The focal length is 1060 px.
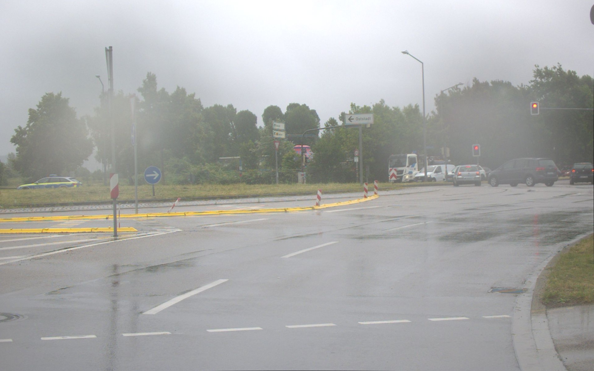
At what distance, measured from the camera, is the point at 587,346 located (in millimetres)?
8682

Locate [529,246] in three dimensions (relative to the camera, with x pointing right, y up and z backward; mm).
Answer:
(3902, -1072, -17659)

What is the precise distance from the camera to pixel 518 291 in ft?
41.0

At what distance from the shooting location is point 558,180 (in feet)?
195

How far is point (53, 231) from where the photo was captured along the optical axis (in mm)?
21850

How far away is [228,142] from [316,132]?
1082cm

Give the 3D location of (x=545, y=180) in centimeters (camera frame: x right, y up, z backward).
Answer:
(1413, 8, -5982)

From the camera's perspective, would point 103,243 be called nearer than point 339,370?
No

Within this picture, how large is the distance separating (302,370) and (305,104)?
126ft

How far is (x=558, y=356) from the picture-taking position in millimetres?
8440

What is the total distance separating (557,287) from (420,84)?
33950 mm

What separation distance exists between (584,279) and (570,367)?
183 inches

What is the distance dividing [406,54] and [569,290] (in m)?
34.3

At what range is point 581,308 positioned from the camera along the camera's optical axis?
1067 centimetres

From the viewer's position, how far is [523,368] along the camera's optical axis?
26.1 ft

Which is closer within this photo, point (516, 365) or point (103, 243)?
point (516, 365)

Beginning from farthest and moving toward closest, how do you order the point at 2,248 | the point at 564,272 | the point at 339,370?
the point at 2,248, the point at 564,272, the point at 339,370

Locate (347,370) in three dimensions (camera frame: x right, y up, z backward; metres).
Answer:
(0.38, -1.36, -7.67)

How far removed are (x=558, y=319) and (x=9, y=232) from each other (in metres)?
14.2

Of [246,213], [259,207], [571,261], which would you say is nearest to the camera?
[571,261]

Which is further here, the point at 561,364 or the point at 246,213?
the point at 246,213

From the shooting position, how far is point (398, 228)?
1787 inches

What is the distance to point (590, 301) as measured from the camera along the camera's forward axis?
35.9ft
